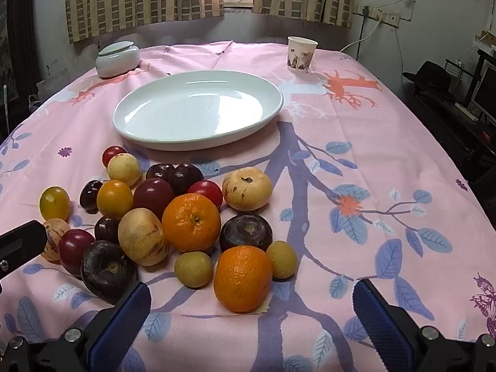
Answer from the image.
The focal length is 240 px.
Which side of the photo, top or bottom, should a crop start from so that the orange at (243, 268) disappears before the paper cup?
Bottom
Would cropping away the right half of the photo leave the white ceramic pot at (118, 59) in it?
Yes
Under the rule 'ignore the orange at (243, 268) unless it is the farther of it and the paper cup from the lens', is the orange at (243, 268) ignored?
Yes
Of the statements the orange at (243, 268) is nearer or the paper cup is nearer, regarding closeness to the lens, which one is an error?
The paper cup is nearer
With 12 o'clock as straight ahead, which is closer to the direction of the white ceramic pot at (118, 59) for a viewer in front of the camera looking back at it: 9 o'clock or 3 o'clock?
3 o'clock
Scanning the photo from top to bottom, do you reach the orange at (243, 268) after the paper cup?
Yes
